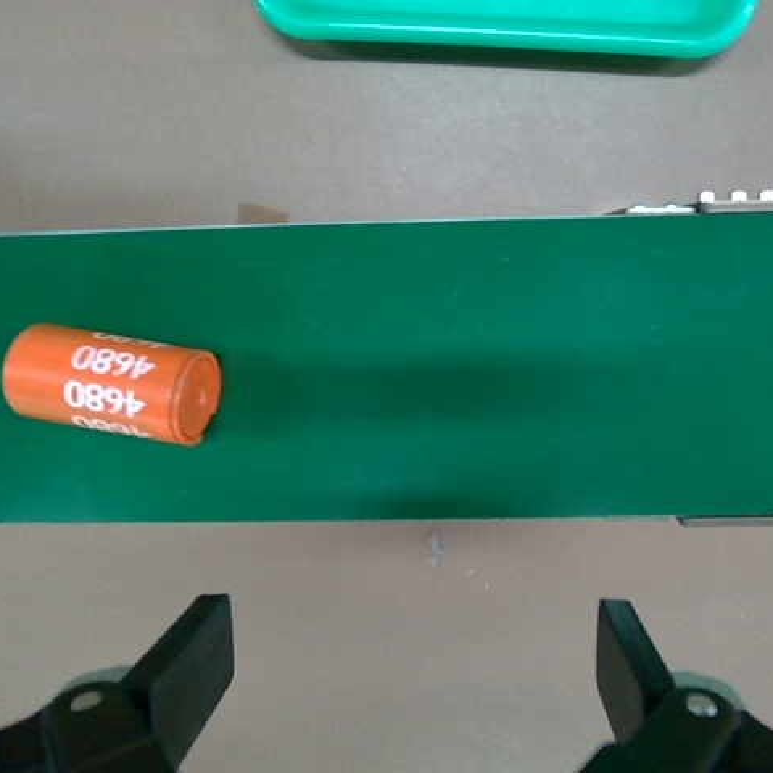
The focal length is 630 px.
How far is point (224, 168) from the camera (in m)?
0.353
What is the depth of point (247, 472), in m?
0.316
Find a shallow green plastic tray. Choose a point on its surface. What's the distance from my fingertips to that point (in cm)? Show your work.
Where the fingertips would meet: at (420, 616), depth ≈ 16.4 cm
Shallow green plastic tray: at (504, 36), depth ≈ 31.0 cm
Ahead = object depth − fingertip depth = 31.0 − 16.4 = 14.6 cm
Right of the fingertips ≈ 3.2 cm
Down from the fingertips ≈ -23.6 cm
Total distance = √(ahead² + right² + down²) = √(14.6² + 3.2² + (-23.6)²) = 27.9 cm
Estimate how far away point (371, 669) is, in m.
0.426
